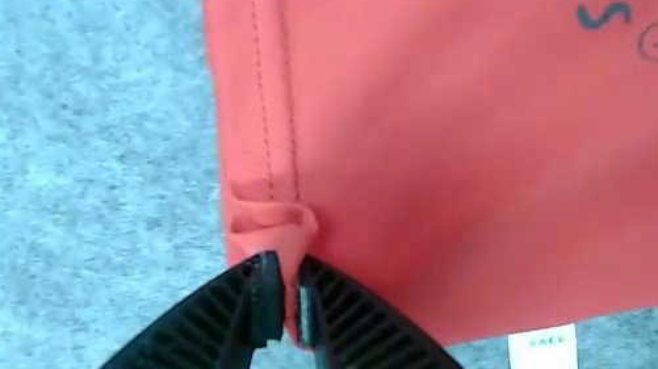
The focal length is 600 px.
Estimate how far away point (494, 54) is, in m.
0.14
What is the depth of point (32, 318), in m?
0.19
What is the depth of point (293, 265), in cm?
14.0
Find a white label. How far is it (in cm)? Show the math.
Position in the image: (545, 357)
Edges: (509, 367), (577, 355)
Size in the image = sqrt((577 - 509)^2 + (367 - 355)^2) = 69 px
Actual size: about 2.2 cm
Distance = focal length * actual size / size in the image = 600 * 2.2 / 69 = 19.1 cm
